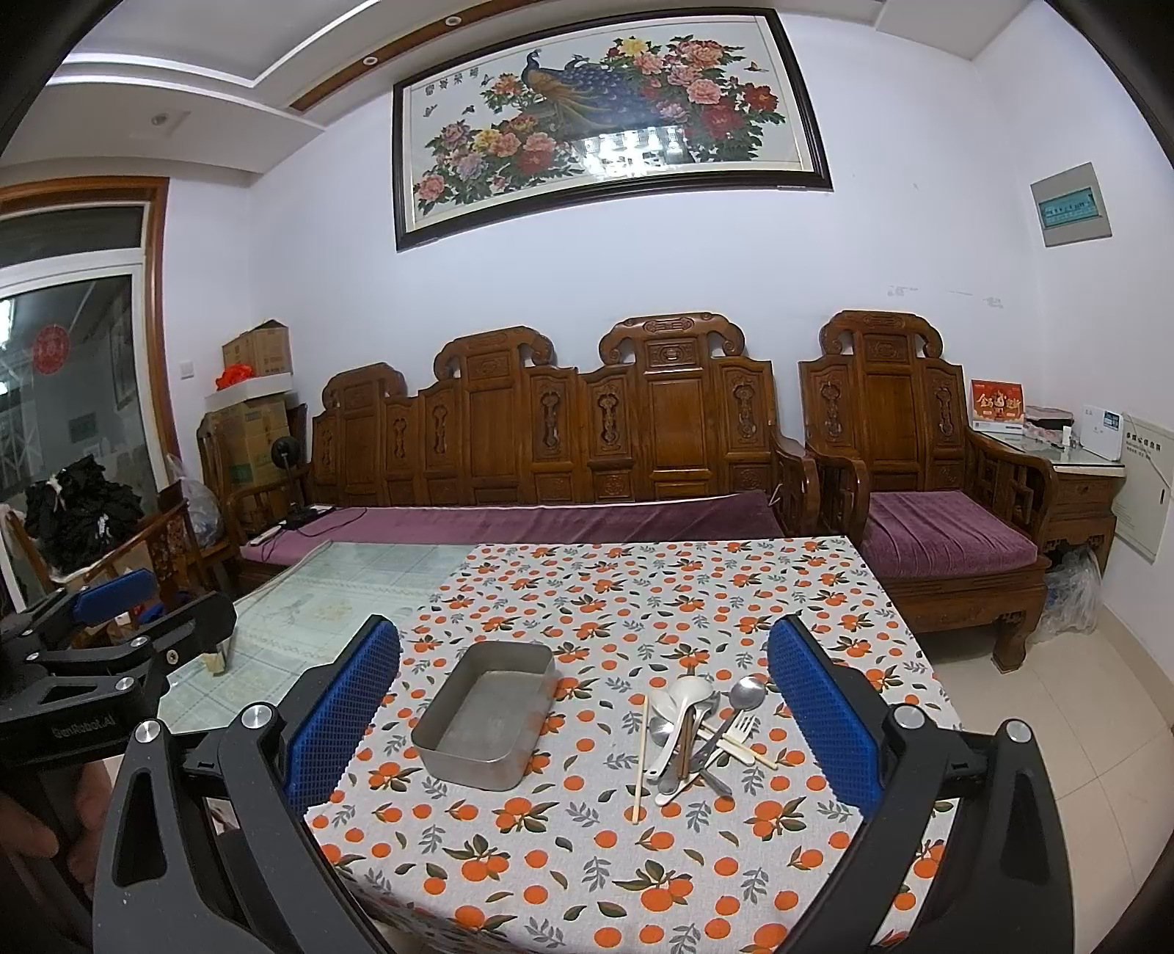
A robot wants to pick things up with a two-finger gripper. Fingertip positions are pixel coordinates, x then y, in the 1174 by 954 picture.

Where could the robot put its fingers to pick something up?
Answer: [[512, 733], [542, 758]]

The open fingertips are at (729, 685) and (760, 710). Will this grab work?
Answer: Yes

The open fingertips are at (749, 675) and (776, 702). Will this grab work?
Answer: No

